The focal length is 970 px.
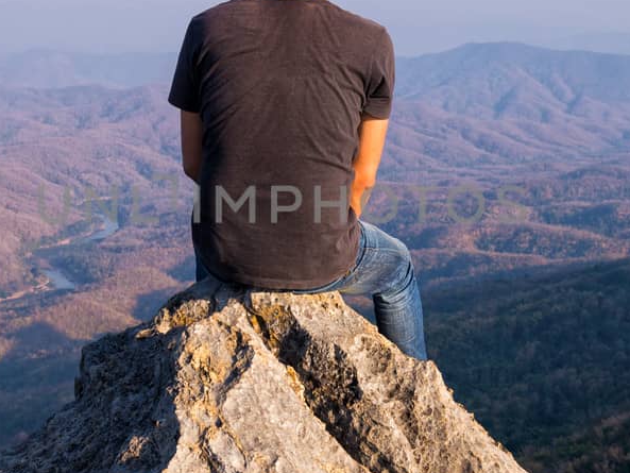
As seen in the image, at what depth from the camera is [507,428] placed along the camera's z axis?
3874 cm

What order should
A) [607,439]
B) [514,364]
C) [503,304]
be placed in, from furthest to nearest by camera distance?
[503,304], [514,364], [607,439]

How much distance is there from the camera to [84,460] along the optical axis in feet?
18.5

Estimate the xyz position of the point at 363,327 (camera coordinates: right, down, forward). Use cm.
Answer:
(30, 57, 615)

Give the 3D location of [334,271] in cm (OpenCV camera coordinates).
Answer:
(11, 20, 574)

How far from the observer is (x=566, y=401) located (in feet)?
139

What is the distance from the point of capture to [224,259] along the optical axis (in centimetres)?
562

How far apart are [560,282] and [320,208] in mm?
66884

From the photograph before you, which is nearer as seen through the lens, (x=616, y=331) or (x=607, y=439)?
(x=607, y=439)

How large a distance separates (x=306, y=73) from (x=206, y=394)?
1778 millimetres

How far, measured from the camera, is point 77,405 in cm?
636

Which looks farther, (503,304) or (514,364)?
(503,304)

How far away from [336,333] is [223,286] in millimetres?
761

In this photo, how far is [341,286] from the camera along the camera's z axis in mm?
6110

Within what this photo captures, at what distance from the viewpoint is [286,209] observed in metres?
5.41

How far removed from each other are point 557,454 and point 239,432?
1061 inches

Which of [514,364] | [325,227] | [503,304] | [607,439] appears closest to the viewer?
[325,227]

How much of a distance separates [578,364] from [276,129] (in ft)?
155

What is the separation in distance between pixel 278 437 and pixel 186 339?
2.54 feet

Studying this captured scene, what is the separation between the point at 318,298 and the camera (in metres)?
6.12

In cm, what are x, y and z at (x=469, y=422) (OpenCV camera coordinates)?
(94, 114, 608)

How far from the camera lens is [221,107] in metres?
5.24

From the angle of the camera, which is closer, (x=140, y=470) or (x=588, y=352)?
(x=140, y=470)
